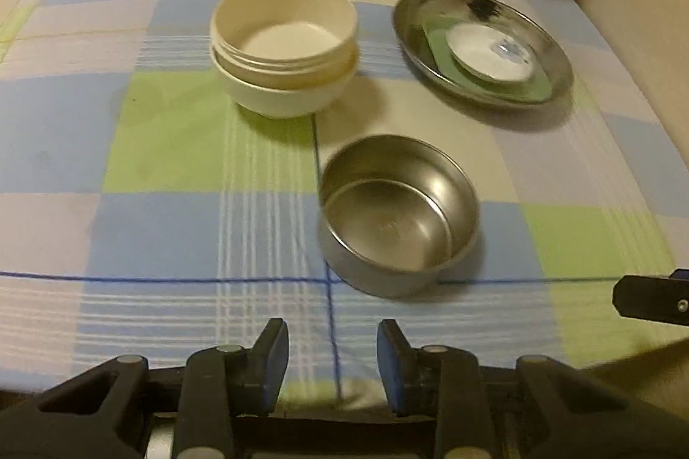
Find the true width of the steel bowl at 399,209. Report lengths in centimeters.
Best guess: 11.6 cm.

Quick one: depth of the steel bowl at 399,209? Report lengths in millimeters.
353 mm.

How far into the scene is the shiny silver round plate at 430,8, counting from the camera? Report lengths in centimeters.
Somewhere near 48.5 cm.

